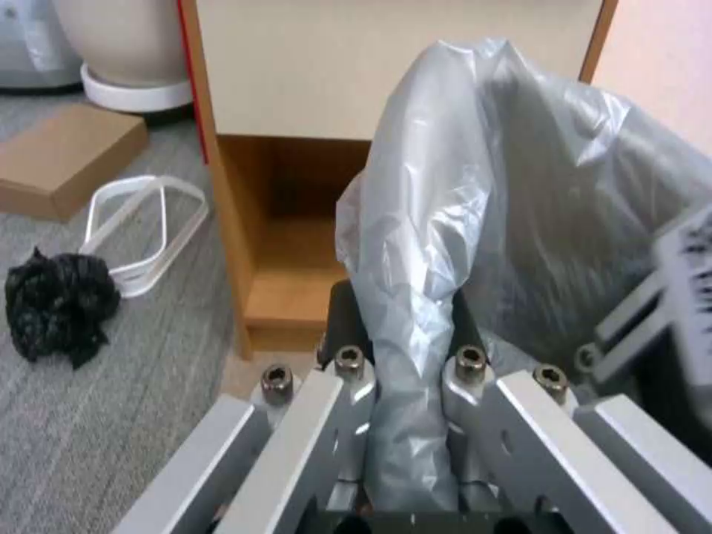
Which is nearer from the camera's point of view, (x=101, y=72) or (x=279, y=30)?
(x=279, y=30)

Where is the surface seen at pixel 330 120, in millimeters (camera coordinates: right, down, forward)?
(-25, -112, 366)

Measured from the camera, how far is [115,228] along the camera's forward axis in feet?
2.38

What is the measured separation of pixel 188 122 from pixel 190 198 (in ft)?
1.07

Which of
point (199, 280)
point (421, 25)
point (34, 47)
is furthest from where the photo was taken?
point (34, 47)

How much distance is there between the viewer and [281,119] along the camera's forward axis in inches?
14.42

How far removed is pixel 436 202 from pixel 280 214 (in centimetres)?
56.1

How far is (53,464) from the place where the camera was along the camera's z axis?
439mm

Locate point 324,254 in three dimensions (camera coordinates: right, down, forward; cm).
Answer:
(-5.1, -1.6, 59.7)

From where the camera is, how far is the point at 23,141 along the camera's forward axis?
81.7 centimetres

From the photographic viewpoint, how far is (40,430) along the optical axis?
1.522 ft

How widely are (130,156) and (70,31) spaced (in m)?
0.27

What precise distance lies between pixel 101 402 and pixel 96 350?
0.08m

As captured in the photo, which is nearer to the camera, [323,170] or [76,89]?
[323,170]

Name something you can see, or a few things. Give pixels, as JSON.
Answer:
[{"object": "garbage bag", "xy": [415, 281]}]

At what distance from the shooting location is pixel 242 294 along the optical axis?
19.30 inches

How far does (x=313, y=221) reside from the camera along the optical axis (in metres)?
0.65

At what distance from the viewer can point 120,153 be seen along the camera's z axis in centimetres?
85.4
